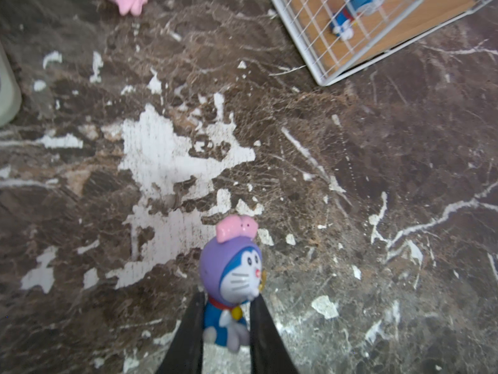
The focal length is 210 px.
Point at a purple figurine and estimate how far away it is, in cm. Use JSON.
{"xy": [231, 255], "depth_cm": 8.4}
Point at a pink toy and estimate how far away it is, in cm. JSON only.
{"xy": [235, 226], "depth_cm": 9.0}
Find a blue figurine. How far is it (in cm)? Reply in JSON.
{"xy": [362, 7], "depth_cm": 16.2}
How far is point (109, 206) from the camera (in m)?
0.128
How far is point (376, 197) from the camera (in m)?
0.191
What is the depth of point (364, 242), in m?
0.179
